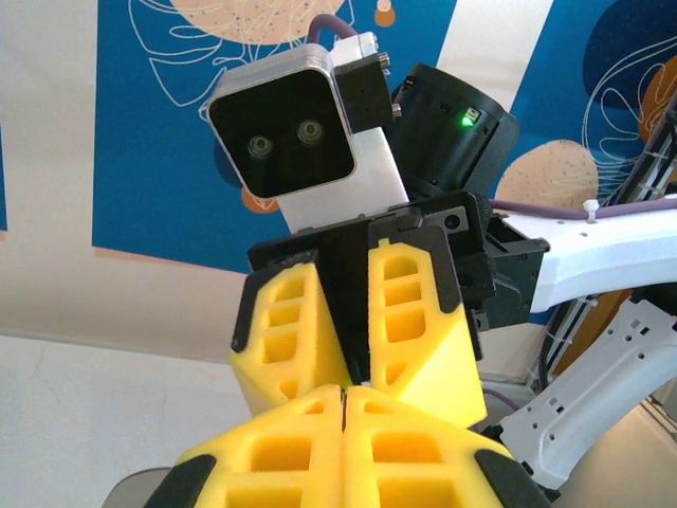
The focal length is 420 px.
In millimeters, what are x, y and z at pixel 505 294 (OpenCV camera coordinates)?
(98, 24, 245)

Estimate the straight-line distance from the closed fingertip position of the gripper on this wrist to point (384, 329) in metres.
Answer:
0.024

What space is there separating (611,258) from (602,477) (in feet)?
1.708

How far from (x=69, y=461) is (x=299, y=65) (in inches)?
20.07

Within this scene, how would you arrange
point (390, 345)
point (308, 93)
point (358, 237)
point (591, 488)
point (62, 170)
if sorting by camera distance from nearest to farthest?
1. point (390, 345)
2. point (308, 93)
3. point (358, 237)
4. point (62, 170)
5. point (591, 488)

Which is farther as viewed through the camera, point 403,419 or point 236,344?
point 236,344

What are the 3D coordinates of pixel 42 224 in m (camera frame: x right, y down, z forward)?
(-0.420, -0.040, 0.583)

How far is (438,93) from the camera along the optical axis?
0.219 m

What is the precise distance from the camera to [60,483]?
0.424m

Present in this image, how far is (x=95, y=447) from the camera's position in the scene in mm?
466

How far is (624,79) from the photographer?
22.85 inches

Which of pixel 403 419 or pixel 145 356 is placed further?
pixel 145 356

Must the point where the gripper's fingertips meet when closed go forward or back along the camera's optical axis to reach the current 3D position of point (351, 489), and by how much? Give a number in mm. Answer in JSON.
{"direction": "back", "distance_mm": 39}

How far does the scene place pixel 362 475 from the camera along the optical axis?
58 millimetres

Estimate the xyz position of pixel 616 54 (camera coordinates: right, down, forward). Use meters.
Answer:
(0.380, -0.272, 0.564)

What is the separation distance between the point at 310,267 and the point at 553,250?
193mm

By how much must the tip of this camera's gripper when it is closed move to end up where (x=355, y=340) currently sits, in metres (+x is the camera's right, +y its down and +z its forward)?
(0.005, 0.000, 0.074)

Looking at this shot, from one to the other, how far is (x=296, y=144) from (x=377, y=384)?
0.083 meters

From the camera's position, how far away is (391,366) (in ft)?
0.328

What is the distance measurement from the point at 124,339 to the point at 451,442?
0.719 m

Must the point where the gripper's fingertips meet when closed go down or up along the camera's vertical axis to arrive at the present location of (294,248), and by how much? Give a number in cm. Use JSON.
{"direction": "up", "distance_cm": 3.7}

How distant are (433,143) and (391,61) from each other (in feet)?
1.232

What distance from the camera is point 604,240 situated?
0.281m

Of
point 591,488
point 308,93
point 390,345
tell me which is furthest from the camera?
point 591,488

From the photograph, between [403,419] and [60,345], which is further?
[60,345]

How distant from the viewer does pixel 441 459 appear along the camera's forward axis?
2.57 inches

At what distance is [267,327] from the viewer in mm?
124
